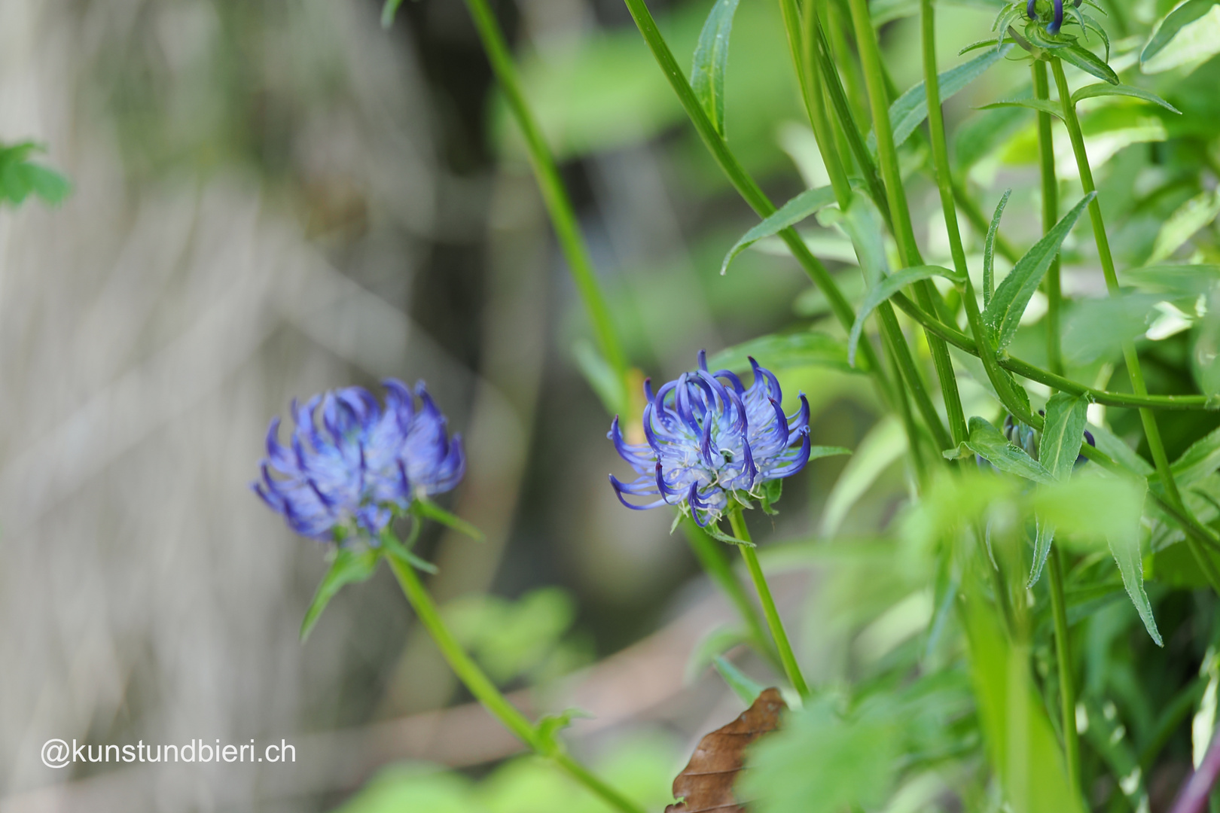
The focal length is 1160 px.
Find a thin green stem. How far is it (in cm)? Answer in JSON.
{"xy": [1050, 220], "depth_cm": 13.3}
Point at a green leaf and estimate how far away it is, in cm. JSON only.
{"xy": [1027, 278], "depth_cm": 11.8}
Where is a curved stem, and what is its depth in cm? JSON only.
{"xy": [767, 602], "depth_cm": 12.4}
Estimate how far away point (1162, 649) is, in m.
0.178
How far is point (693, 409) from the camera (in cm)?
13.0
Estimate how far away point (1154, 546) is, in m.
0.145
